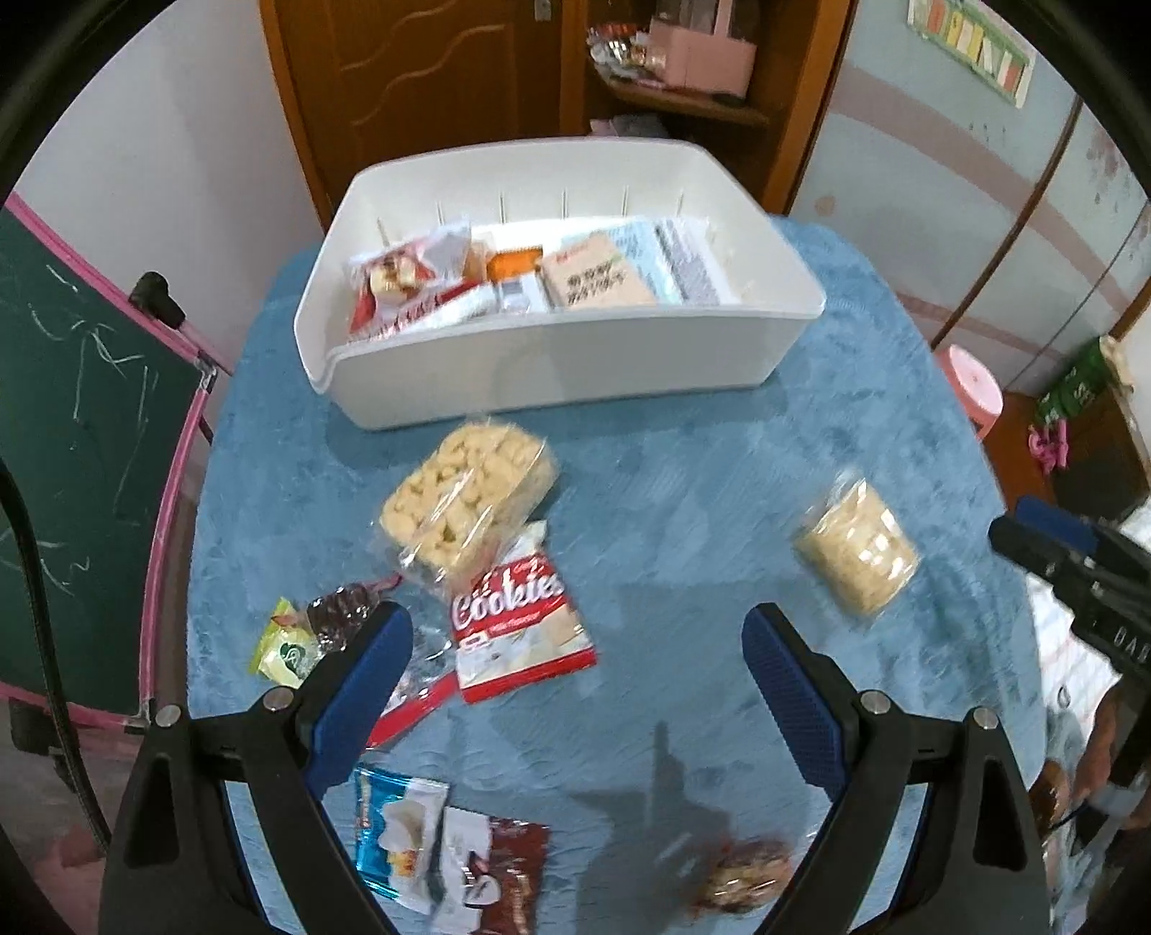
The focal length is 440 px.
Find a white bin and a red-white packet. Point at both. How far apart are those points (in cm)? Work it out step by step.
White bin: pixel (501, 362), depth ~ 22.4 cm
Red-white packet: pixel (517, 631), depth ~ 20.5 cm
Difference in the image plane ~ 13.5 cm
Depth difference = 22.4 - 20.5 = 1.9 cm
Distance = sqrt(difference in the image plane**2 + depth difference**2) = sqrt(13.5**2 + 1.9**2) = 13.6 cm
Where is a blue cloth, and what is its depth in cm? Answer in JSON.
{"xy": [649, 757], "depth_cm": 19.1}
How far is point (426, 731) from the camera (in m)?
0.193
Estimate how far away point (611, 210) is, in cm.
36.8
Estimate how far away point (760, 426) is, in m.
0.276
